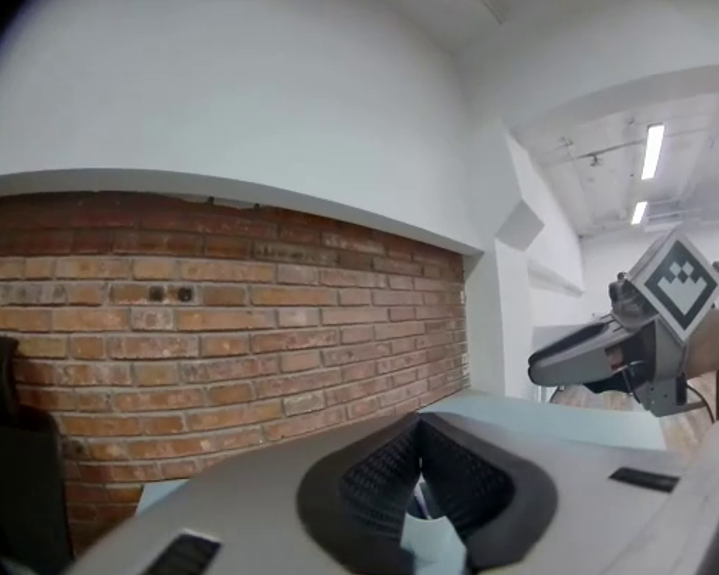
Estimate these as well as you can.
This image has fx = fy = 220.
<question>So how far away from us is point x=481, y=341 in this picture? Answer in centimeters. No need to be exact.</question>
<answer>84</answer>
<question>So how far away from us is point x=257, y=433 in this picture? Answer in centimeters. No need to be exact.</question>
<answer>46</answer>
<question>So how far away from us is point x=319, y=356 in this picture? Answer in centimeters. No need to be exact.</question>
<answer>58</answer>
